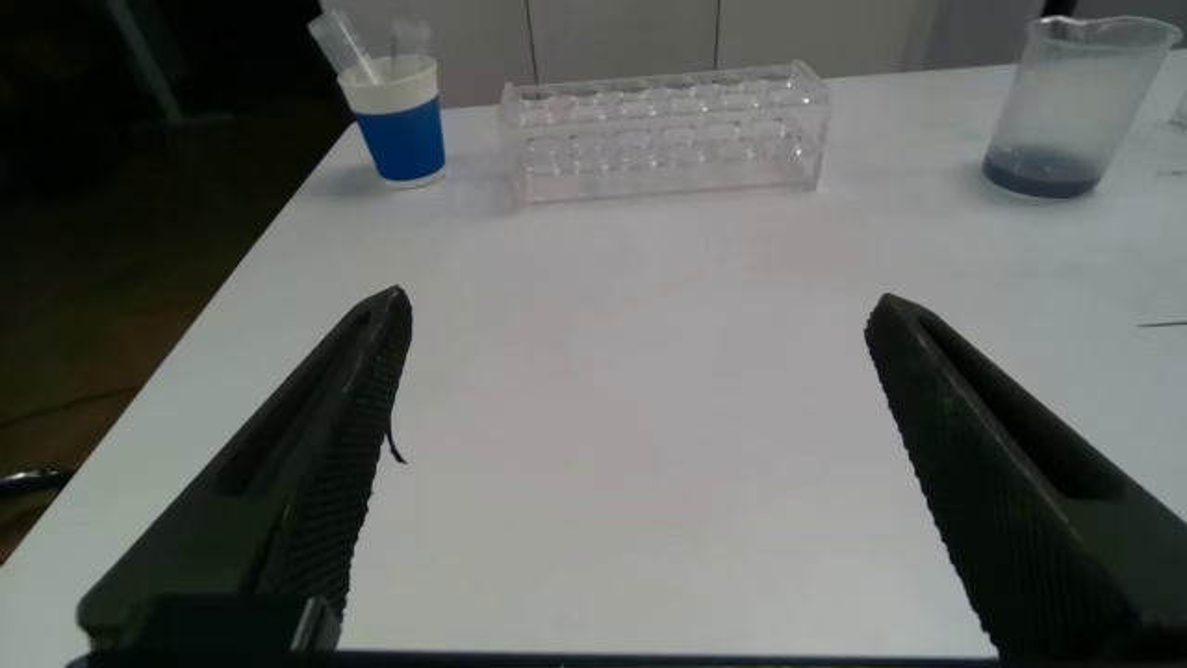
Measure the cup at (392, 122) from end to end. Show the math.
Actual size ≈ 10.7 cm
Endpoints: (386, 57), (398, 186)
Apparent size = sqrt((398 - 386)^2 + (186 - 57)^2) = 130 px
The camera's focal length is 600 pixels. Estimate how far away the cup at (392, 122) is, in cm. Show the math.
Depth = focal length * actual size / apparent size = 600 * 10.7 / 130 = 49.4 cm
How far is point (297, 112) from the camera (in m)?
2.941
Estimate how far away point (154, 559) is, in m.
0.066
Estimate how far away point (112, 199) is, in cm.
238.7
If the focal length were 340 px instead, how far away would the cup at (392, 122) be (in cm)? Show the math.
Depth = focal length * actual size / apparent size = 340 * 10.7 / 130 = 28.0 cm
